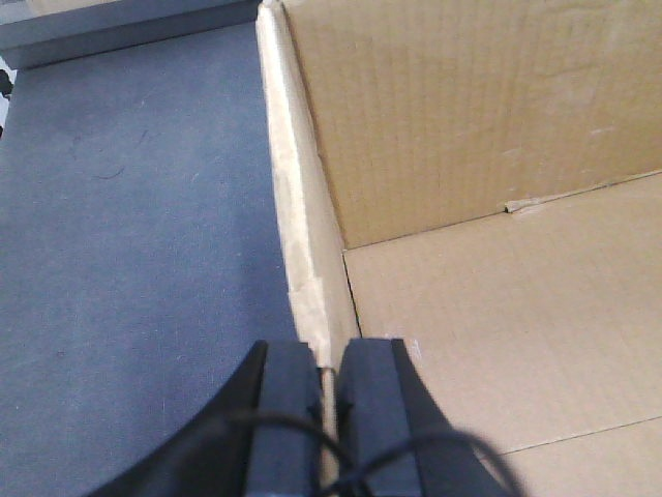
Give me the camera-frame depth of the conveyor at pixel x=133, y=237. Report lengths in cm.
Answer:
59.6 cm
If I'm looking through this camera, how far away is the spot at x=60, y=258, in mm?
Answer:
592 mm
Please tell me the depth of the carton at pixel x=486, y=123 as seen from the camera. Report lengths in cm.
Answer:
28.2 cm
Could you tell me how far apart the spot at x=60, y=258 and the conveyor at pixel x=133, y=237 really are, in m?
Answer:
0.085 m
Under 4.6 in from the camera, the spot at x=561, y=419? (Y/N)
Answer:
N
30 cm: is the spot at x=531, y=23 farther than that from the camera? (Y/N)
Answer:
N
